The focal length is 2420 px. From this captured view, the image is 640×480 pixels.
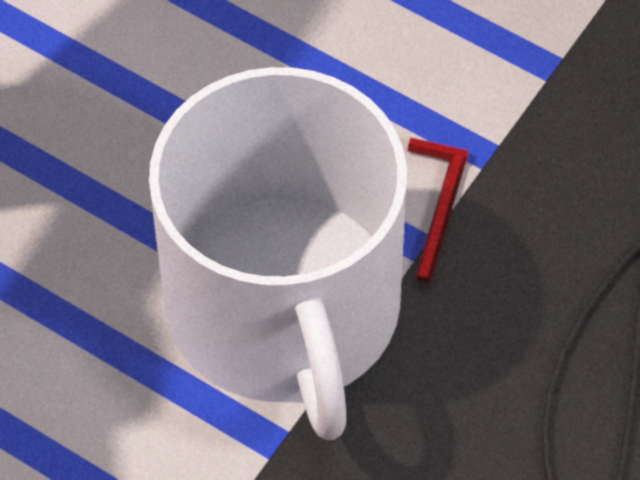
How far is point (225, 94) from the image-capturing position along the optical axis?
857mm

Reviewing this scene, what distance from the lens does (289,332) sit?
0.839m

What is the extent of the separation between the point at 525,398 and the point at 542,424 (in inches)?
0.54

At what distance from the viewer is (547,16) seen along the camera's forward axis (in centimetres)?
97.4

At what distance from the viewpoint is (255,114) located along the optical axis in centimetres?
87.4

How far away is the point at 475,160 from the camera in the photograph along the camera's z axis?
0.939 meters

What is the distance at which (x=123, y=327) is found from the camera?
0.901 metres

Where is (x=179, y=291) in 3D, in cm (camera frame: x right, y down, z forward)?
(-4.9, 1.8, 85.0)

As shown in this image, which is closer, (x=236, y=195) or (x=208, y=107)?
(x=208, y=107)

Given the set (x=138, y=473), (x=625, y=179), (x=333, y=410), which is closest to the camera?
(x=333, y=410)

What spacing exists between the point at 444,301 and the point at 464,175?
56 millimetres

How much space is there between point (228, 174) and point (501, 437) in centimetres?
14.1

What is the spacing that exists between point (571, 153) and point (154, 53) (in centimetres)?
17.1

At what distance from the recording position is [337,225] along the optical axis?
3.015ft

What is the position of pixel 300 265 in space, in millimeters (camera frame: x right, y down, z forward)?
(-7, 10, 910)

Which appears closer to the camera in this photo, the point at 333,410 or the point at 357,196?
the point at 333,410

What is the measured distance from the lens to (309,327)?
814 mm
